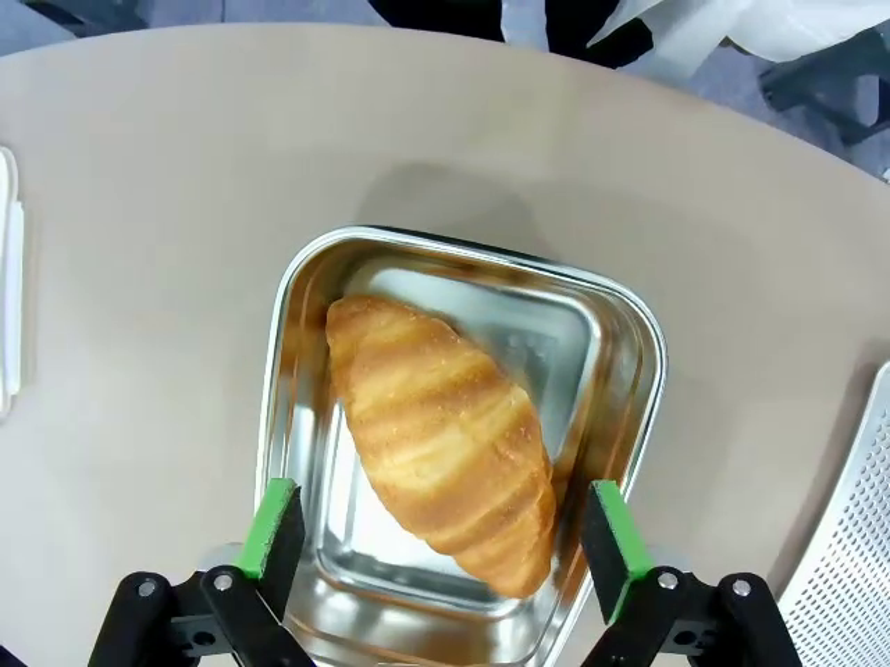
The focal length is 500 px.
Tell me how wide the bread is. Answer in cm. A rough figure will do. about 7 centimetres
Camera-to-bread range, in cm? A rough figure will do. about 17 centimetres
What's the depth to the steel tin, in cm? A rough figure will do. about 17 centimetres
